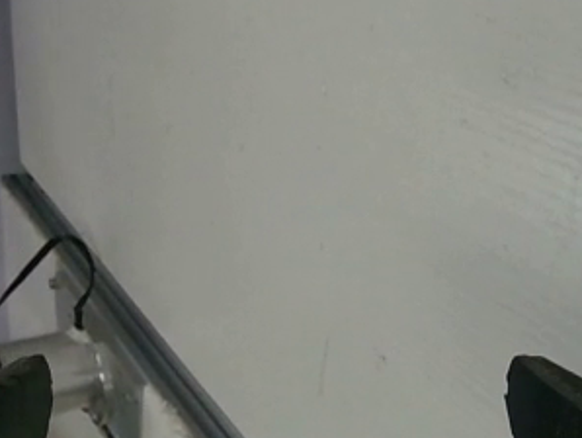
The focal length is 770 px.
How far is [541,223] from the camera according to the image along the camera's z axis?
226 millimetres

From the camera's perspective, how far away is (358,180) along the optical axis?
298 millimetres

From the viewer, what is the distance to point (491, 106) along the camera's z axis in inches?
9.33

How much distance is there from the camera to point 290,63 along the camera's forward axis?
1.074 ft

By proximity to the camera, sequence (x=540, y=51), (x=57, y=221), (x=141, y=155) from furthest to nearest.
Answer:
(x=57, y=221) → (x=141, y=155) → (x=540, y=51)

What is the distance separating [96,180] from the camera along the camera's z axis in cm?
57.1

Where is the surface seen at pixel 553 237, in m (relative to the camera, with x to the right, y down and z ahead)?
(0.076, 0.006, 0.224)

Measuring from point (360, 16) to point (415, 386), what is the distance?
138 millimetres

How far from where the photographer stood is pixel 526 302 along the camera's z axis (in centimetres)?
23.6

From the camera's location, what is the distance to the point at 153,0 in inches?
17.16

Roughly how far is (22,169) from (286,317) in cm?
54.6

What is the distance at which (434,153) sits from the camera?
26.1 cm

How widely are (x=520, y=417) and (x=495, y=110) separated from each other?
121mm

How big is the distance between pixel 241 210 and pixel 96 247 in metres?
0.248

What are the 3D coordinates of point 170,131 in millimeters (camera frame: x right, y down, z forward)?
(-69, -49, 442)

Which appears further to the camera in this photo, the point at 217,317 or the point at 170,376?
the point at 170,376

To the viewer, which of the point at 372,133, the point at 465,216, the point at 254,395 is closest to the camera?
the point at 465,216

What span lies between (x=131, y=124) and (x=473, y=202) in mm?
295

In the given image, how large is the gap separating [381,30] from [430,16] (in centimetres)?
2.5

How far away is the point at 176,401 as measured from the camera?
19.53 inches

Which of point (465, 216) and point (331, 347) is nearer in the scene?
point (465, 216)

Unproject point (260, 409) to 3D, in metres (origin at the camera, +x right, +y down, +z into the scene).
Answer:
(-0.016, 0.100, 0.399)

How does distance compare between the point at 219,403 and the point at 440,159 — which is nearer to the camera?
the point at 440,159
